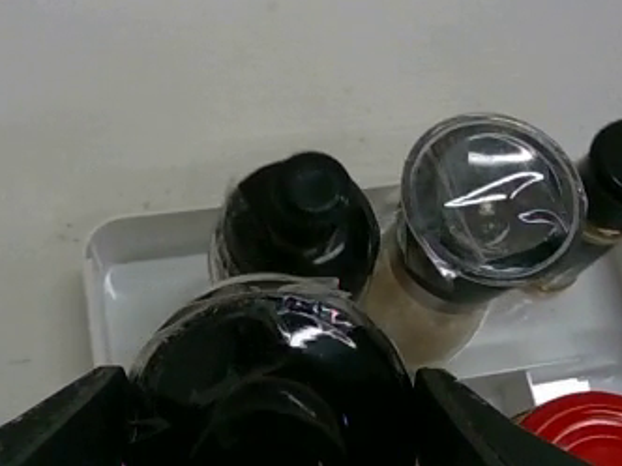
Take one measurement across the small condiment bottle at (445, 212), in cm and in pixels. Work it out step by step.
Physical size ≈ 5.3 cm
Edge pixels: (405, 167), (513, 288)
Apparent size = √((513 − 405)² + (288 − 167)²) = 162 px
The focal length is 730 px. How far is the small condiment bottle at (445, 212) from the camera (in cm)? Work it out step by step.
Distance = focal length × physical size / apparent size = 730 × 5.3 / 162 = 23.9 cm
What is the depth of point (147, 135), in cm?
38.6
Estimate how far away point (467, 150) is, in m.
0.244
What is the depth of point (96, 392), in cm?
12.8
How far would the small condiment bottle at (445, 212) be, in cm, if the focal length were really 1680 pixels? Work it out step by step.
Distance = focal length × physical size / apparent size = 1680 × 5.3 / 162 = 55.0 cm
